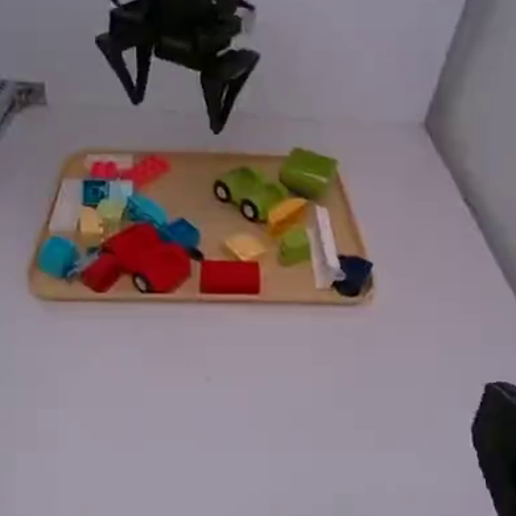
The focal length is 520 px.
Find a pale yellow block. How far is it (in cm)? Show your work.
Pixel: (243, 246)
Edge pixels: (231, 236), (258, 257)
Span in the image = √((258 − 231)² + (257 − 236)²) = 34 px
True span ≈ 4.1 cm
Distance = focal length × true span ÷ span in the image = 520 × 4.1 ÷ 34 = 62.7 cm
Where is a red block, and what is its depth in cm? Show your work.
Pixel: (222, 277)
Edge pixels: (201, 277), (260, 277)
Span in the image = 260 − 201 = 59 px
True span ≈ 6.4 cm
Distance = focal length × true span ÷ span in the image = 520 × 6.4 ÷ 59 = 56.4 cm
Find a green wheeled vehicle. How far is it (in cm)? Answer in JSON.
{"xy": [243, 186], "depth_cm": 66.3}
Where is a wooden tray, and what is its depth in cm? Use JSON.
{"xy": [181, 192], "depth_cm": 68.6}
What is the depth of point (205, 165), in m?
0.73
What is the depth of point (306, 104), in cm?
84.8
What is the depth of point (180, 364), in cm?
49.5
